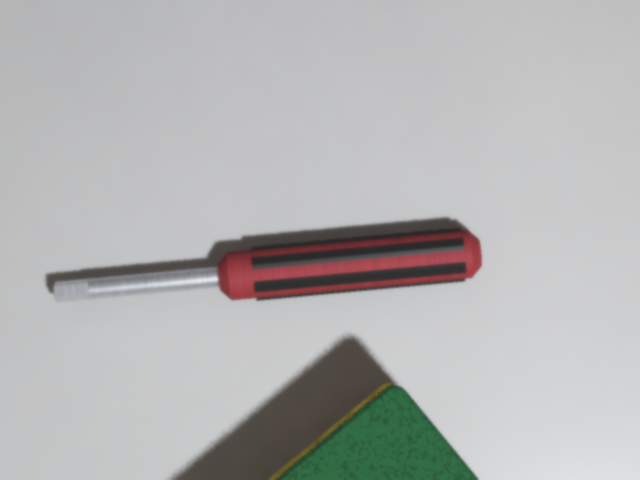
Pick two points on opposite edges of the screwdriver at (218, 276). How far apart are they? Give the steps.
Real span ~ 12.1 cm
Edge pixels: (54, 292), (481, 252)
Apparent span = sqrt((481 - 54)**2 + (292 - 252)**2) = 429 px
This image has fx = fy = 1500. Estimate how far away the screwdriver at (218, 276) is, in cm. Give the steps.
Depth = focal length * real span / apparent span = 1500 * 12.1 / 429 = 42.3 cm
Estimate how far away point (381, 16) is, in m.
0.439
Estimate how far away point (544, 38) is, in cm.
43.9
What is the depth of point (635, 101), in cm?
43.7
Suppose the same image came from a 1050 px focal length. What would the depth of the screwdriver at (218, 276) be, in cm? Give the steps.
Depth = focal length * real span / apparent span = 1050 * 12.1 / 429 = 29.6 cm
